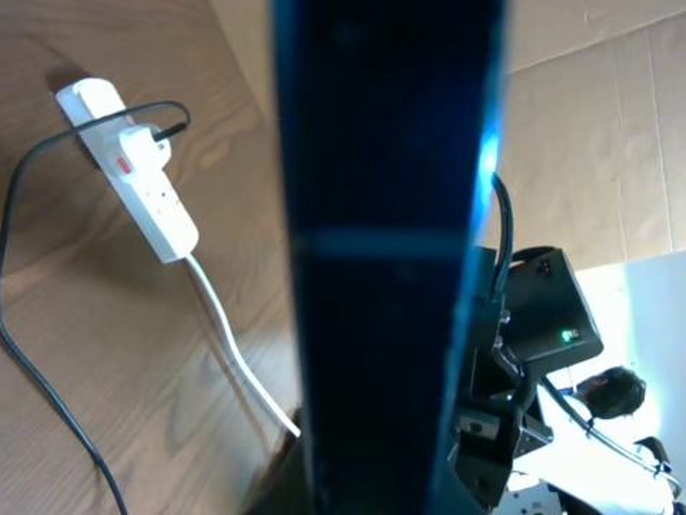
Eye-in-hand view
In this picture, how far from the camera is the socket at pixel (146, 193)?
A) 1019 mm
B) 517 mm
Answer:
B
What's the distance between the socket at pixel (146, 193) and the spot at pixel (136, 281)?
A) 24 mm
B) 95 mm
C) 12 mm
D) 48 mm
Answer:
B
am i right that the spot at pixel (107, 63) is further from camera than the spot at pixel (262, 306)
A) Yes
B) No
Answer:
B
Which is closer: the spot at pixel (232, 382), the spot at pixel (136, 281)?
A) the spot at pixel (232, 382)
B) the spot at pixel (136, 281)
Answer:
B
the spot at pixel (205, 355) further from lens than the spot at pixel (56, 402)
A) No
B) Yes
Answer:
B
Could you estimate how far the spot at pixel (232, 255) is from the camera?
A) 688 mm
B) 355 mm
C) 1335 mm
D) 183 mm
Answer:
A
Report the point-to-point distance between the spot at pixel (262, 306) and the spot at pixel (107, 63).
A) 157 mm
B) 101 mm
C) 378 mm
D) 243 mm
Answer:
C
